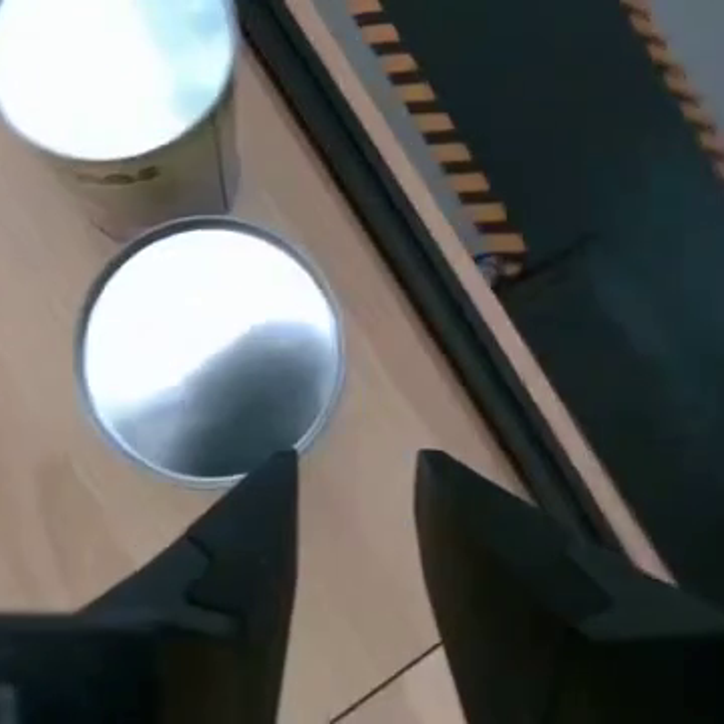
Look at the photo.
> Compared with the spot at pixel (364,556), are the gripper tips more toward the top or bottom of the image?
top
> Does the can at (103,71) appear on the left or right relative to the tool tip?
left
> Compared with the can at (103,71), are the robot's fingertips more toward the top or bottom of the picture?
bottom
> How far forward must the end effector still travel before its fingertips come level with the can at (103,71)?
around 8 cm
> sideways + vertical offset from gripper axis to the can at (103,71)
left: 6 cm / up: 7 cm
